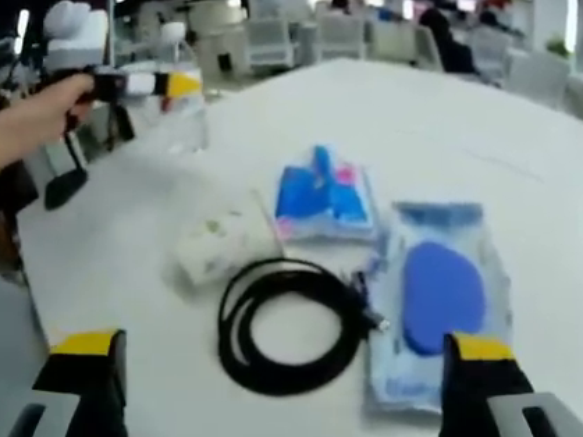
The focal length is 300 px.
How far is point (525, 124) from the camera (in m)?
0.487
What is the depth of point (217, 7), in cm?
453.5
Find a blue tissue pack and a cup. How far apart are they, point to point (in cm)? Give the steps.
Blue tissue pack: pixel (437, 280), depth: about 21.6 cm
Cup: pixel (233, 235), depth: about 22.7 cm
Gap in the image plane: about 17.3 cm
Depth gap = 22.7 - 21.6 = 1.1 cm
Distance = sqrt(gap in the image plane^2 + depth gap^2) = sqrt(17.3^2 + 1.1^2) = 17.3 cm
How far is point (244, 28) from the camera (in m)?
2.665
